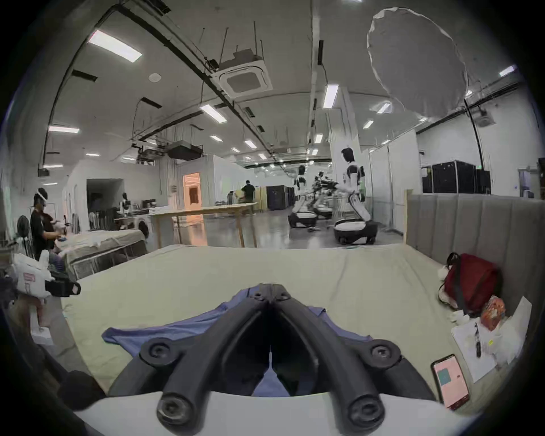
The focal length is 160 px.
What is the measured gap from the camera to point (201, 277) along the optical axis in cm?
72.1

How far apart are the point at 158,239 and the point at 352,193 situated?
10.671 feet

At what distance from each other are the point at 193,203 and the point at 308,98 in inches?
284.97

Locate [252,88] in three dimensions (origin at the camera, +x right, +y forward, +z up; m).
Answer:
(-0.436, 2.735, 2.811)

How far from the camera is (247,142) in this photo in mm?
7191

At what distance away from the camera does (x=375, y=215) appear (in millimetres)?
3494

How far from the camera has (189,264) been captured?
89.3cm

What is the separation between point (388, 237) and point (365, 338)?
2804mm

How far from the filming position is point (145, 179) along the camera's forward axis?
595.1cm

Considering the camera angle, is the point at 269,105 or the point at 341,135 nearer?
the point at 341,135

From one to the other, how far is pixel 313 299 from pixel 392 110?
9066 mm

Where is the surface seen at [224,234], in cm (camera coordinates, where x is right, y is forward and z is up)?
(-131.3, 429.5, -43.8)

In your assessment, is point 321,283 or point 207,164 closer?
point 321,283

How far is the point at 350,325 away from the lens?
0.352 m

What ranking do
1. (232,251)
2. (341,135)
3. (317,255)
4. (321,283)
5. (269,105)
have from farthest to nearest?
(269,105) > (341,135) > (232,251) > (317,255) > (321,283)

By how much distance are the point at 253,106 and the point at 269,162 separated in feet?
10.091

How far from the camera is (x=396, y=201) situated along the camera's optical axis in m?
2.501

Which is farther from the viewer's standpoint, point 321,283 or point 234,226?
point 234,226

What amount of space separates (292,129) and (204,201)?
6146 millimetres

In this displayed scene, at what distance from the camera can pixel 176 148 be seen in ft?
18.356

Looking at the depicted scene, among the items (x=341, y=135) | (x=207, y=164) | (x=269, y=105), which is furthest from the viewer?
(x=207, y=164)

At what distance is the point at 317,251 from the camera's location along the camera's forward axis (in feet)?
3.316

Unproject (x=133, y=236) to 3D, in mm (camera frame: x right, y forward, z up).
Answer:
(-1826, 1588, -239)
